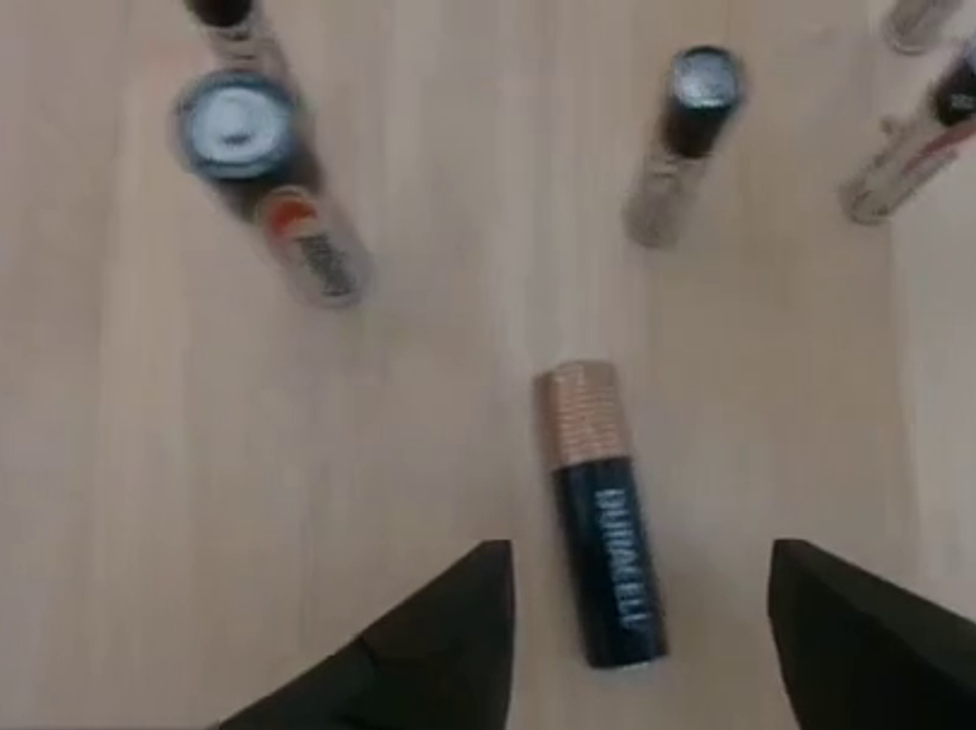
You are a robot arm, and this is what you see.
- Which of the silvery battery seen at x=907, y=37 or the small dark battery seen at x=596, y=495 would a right-to-left scan of the image pass over first?
- the silvery battery
- If the image were mirrored left-to-right, which side would the silvery battery seen at x=907, y=37 be on relative to the small dark battery seen at x=596, y=495, right or left?
- left
